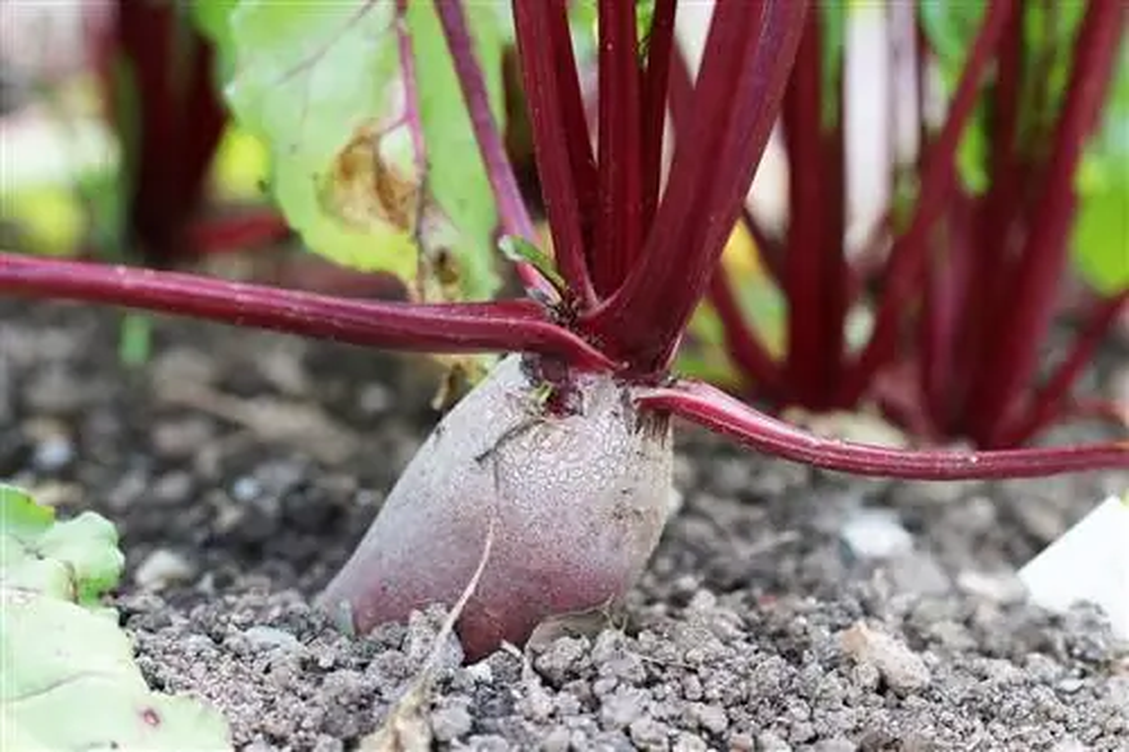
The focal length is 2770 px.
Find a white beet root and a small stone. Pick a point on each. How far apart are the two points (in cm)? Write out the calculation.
White beet root: at (529, 502), depth ≈ 53.4 cm
Small stone: at (886, 658), depth ≈ 54.6 cm
Gap across the image ≈ 7.7 cm
Depth gap = 54.6 - 53.4 = 1.2 cm
Straight-line distance = √(gap across the image² + depth gap²) = √(7.7² + 1.2²) = 7.8 cm
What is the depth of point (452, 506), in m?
0.541
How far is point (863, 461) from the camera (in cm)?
52.6
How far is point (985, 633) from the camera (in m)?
0.596
